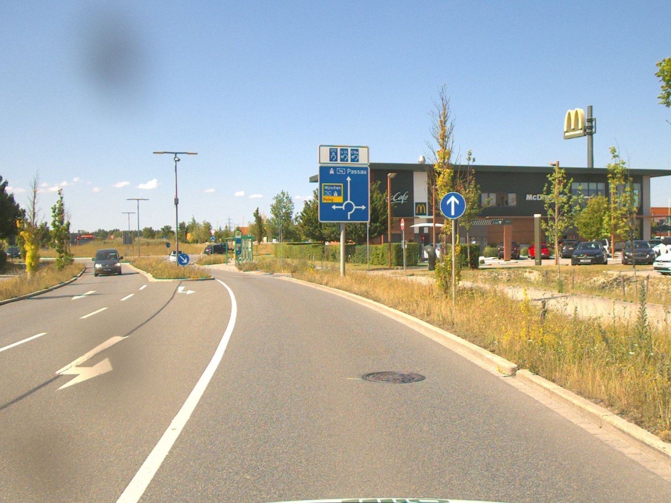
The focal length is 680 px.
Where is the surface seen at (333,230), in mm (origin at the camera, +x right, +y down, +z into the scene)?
(-146, -1548, 53191)

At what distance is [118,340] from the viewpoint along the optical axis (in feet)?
38.6

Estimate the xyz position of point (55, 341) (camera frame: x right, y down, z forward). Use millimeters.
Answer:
(-4896, 1503, 12021)

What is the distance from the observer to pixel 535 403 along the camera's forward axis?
21.9ft

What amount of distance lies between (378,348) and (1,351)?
599 centimetres

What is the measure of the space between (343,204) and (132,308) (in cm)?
1549

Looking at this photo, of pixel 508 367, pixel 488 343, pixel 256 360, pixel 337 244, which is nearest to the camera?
pixel 508 367

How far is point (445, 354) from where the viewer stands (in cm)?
984

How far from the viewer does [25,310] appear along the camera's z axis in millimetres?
19535

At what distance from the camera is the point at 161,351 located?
10.4 m

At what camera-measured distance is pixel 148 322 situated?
14711mm

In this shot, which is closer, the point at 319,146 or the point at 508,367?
the point at 508,367

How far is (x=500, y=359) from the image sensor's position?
8.86m

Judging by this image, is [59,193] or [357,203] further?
[59,193]

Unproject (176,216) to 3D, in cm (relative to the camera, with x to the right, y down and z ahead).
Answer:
(-943, -202, 4068)

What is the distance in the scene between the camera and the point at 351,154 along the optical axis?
32.6 metres

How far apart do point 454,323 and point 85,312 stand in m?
10.6

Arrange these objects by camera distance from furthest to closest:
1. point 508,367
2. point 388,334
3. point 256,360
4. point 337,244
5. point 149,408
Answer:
point 337,244
point 388,334
point 256,360
point 508,367
point 149,408

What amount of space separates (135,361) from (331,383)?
325 centimetres

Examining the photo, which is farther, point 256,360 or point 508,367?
point 256,360

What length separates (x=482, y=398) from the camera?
6979mm

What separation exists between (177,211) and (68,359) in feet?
103

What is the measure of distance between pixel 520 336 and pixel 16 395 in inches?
239
